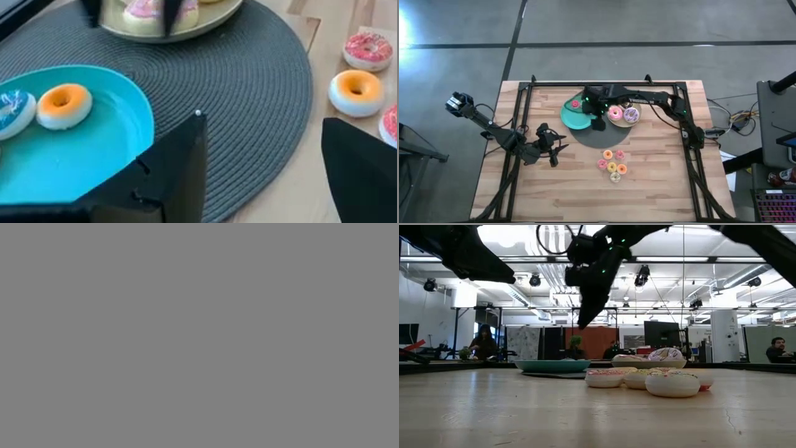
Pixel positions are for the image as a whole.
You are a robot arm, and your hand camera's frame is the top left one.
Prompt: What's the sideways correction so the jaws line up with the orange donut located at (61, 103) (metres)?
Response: Left: 0.173 metres

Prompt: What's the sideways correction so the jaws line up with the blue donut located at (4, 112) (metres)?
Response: Left: 0.213 metres

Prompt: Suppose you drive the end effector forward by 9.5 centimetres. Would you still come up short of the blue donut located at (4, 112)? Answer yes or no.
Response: Yes

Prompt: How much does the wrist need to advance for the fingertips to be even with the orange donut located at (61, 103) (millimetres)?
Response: 209 millimetres

